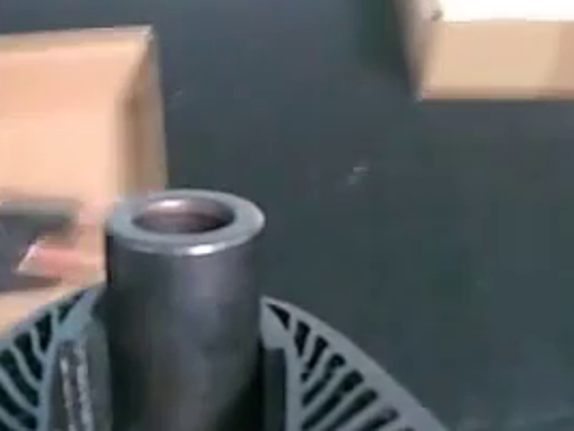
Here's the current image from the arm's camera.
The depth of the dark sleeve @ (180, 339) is five inches.
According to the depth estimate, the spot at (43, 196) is eighteen inches from the camera.
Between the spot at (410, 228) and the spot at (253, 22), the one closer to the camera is the spot at (410, 228).
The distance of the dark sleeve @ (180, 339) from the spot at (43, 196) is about fourteen inches.
